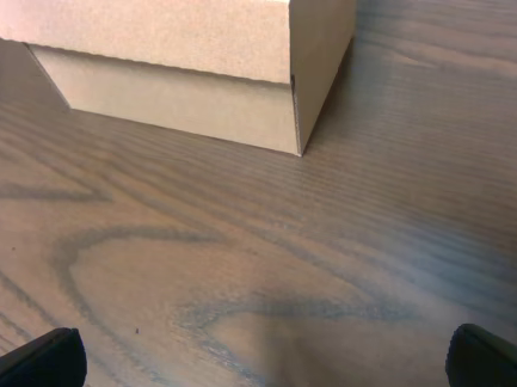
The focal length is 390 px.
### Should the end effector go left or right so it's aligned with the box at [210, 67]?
left

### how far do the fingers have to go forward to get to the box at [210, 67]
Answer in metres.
0.135

